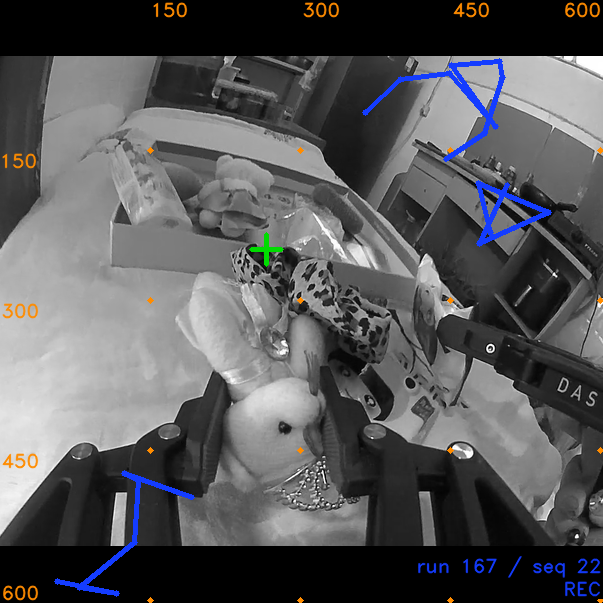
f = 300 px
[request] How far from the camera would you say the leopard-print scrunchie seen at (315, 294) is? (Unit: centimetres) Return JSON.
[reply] {"value_cm": 12.6}
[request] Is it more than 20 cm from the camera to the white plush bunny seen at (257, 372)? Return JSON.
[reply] {"value": false}
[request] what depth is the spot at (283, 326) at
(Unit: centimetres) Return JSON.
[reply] {"value_cm": 12.6}
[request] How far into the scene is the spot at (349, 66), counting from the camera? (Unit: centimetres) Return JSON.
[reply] {"value_cm": 167.9}
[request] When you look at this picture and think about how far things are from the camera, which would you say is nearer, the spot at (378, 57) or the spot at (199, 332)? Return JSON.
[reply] {"value": "spot at (199, 332)"}
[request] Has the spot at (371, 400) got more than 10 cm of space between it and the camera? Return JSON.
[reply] {"value": true}
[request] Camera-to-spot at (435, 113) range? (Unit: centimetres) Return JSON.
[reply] {"value_cm": 186.6}
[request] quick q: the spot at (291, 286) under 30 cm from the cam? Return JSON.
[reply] {"value": true}
